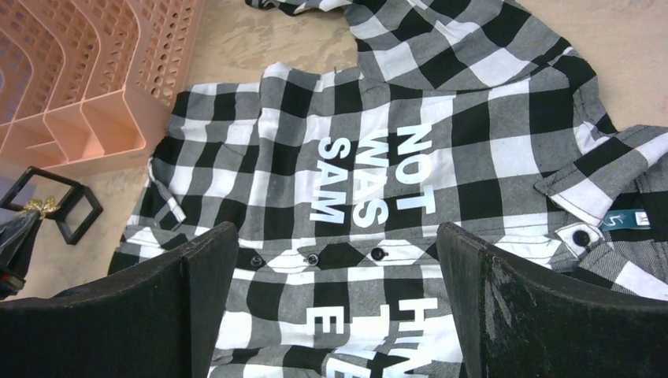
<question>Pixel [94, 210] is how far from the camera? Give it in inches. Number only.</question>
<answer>19.8</answer>
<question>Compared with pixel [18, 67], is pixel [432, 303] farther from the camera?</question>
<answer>Nope.</answer>
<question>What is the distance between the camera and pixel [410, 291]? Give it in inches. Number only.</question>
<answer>12.0</answer>
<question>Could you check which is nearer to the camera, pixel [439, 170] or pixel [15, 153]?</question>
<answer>pixel [439, 170]</answer>
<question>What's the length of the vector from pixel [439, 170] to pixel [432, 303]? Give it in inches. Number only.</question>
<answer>4.8</answer>
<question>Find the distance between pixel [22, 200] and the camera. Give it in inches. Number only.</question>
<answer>23.2</answer>
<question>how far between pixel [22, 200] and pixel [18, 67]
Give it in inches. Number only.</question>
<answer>9.1</answer>
